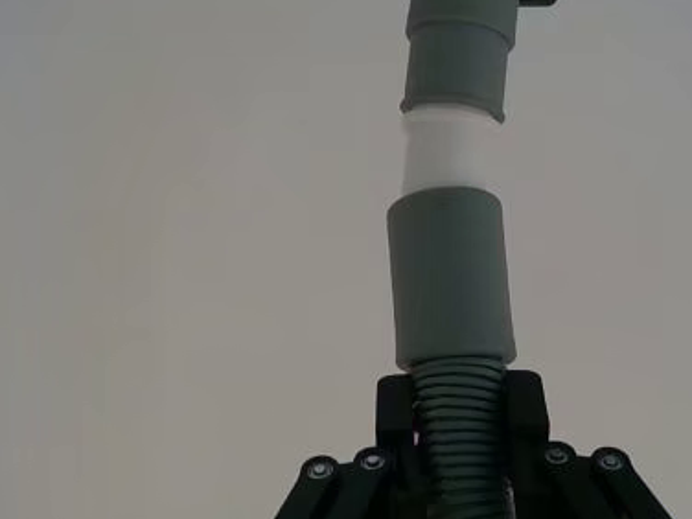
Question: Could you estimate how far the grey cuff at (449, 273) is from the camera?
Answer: 16.5 centimeters

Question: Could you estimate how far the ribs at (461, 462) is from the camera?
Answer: 15.8 centimeters

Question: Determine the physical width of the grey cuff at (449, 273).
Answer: 2.7 centimeters

